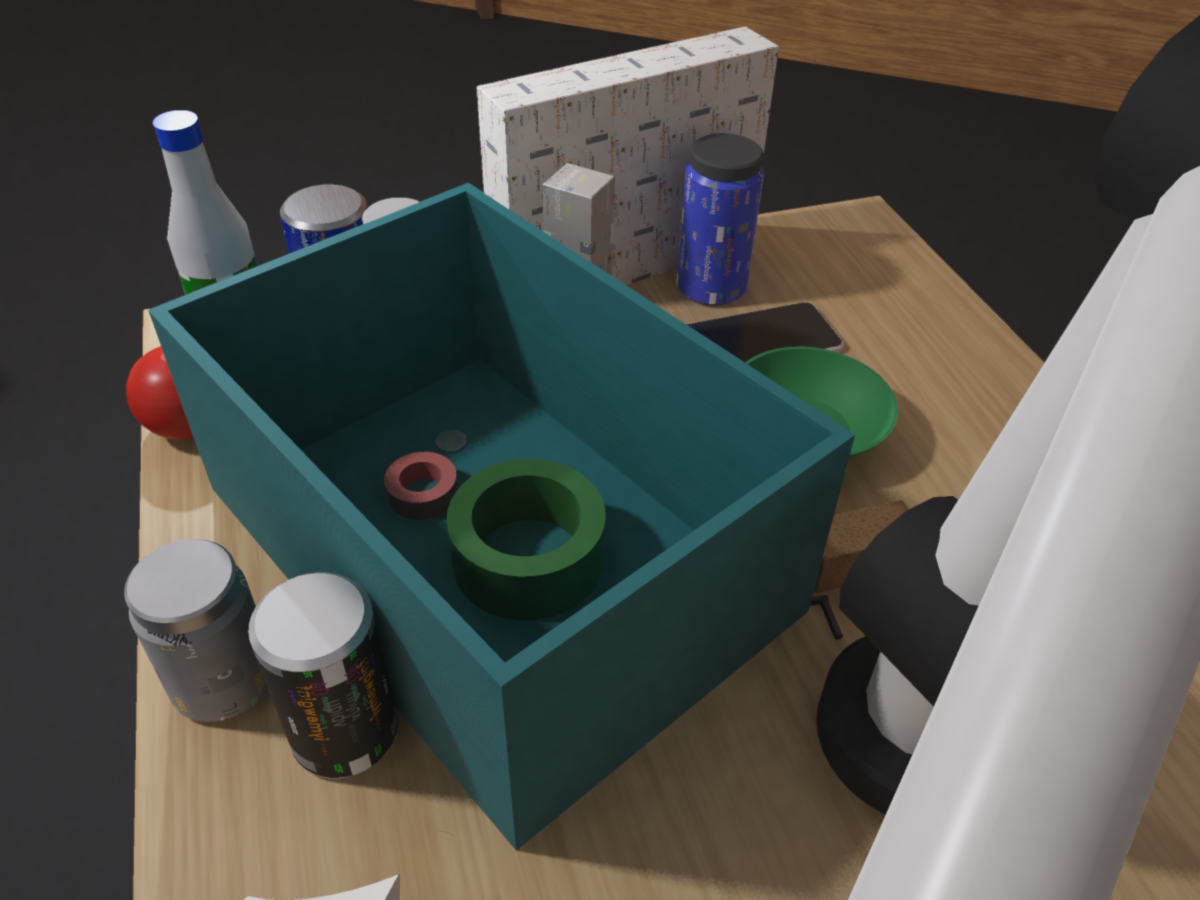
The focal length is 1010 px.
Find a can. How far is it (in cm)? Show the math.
Location: (325, 673)
Endpoints: (271, 696), (382, 654)
Size in the image = √((382 - 271)² + (696 - 654)²) = 119 px
Physical size ≈ 6.2 cm
Distance = focal length · physical size / size in the image = 1010 · 6.2 / 119 = 52.6 cm
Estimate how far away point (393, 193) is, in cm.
228.2
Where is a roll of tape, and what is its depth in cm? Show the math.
Location: (417, 471)
Endpoints: (386, 492), (456, 478)
Size in the image = √((456 - 386)² + (492 - 478)²) = 71 px
Physical size ≈ 5.2 cm
Distance = focal length · physical size / size in the image = 1010 · 5.2 / 71 = 74.0 cm
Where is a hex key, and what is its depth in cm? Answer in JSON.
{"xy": [828, 614], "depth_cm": 69.8}
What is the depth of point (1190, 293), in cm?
36.4
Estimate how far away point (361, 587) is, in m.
0.57
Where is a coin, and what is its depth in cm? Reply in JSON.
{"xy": [451, 441], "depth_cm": 81.7}
